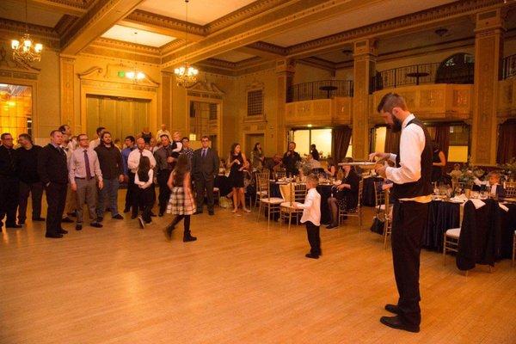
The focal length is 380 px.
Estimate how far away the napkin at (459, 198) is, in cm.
537.1
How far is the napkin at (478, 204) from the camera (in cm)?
442.0
